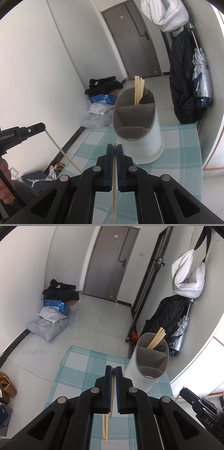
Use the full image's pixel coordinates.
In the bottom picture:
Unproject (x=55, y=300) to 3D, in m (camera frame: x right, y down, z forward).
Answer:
(-0.635, -0.435, 1.031)

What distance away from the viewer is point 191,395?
0.136 meters

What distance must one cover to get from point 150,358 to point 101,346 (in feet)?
2.721

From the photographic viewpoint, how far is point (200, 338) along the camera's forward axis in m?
0.363

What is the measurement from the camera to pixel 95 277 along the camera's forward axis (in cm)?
213.2

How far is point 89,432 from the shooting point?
0.134 feet

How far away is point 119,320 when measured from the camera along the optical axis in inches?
67.18

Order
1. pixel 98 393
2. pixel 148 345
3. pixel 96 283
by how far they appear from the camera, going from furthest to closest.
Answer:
pixel 96 283
pixel 148 345
pixel 98 393

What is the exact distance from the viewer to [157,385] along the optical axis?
1.201 feet

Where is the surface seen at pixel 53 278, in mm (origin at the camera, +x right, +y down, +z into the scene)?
(-777, -799, 1098)

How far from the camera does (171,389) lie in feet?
1.168

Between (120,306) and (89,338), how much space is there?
1.360 m

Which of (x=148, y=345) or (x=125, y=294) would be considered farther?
(x=125, y=294)

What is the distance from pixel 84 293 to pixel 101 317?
1.211 metres

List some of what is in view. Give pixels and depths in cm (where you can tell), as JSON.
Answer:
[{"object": "grey door", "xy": [109, 262], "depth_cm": 190.5}, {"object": "teal checked tablecloth", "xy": [78, 369], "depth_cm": 33.8}, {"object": "blue box", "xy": [65, 308], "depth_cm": 121.2}, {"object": "chopstick", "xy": [112, 398]}, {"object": "white utensil holder", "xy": [149, 363], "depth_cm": 31.1}]

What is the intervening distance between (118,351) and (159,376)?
0.844 m

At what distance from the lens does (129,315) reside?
198.8cm

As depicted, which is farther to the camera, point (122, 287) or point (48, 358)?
point (122, 287)
